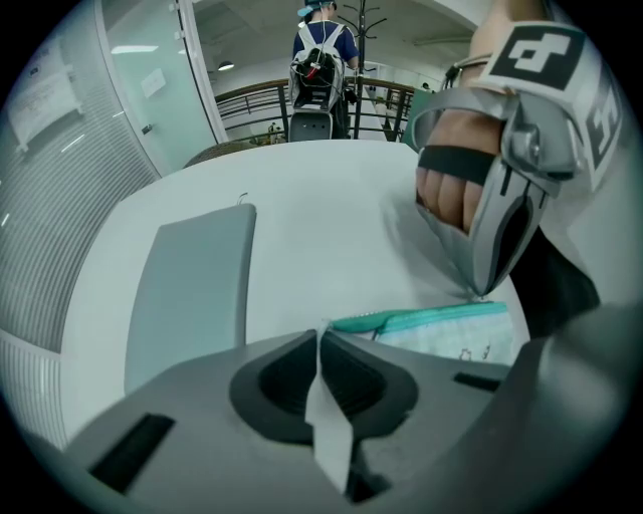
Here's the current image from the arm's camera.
the surface at x=346, y=251 depth beyond the surface at x=376, y=320 ... 28 mm.
the surface at x=307, y=166 depth beyond the surface at x=446, y=278 ... 101 mm.
the surface at x=361, y=146 depth beyond the surface at x=203, y=199 ... 79 mm.
distance camera to the surface at x=207, y=171 ... 249 mm.
Distance (the surface at x=446, y=278, the surface at x=203, y=199) ... 335 mm.
